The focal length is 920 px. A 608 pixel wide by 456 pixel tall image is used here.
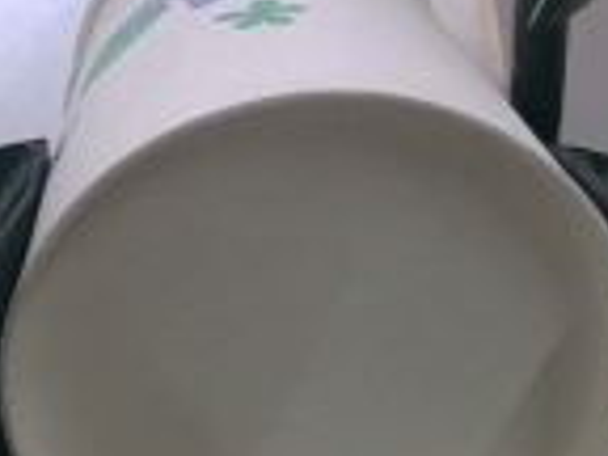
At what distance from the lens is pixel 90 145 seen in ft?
0.264

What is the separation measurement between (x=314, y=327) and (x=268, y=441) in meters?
0.012

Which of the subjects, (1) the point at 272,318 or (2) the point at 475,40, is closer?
(1) the point at 272,318

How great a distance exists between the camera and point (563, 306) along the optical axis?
0.265 ft

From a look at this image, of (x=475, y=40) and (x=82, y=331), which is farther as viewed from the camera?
(x=475, y=40)

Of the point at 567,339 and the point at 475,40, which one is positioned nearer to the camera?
the point at 567,339

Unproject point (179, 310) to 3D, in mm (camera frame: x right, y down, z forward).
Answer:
(-11, 7, 77)

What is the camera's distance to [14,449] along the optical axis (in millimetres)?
80

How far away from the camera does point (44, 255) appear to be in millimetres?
74

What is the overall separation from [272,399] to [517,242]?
0.025 meters

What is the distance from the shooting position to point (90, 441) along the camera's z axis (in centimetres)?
8.1

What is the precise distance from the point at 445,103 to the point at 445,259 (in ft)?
0.044

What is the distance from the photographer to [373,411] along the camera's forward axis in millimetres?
82

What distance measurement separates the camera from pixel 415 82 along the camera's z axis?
7.6cm

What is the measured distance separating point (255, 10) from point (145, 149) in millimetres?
25

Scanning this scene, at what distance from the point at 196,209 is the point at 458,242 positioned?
0.86 inches

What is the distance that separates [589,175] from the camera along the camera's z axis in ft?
0.331

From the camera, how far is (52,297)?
0.249ft

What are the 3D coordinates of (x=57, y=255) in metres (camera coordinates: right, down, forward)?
(-0.021, 0.002, 0.075)

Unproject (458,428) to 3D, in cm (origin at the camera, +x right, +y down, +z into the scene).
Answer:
(1.3, 1.8, 8.4)

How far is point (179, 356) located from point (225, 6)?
1.45 inches
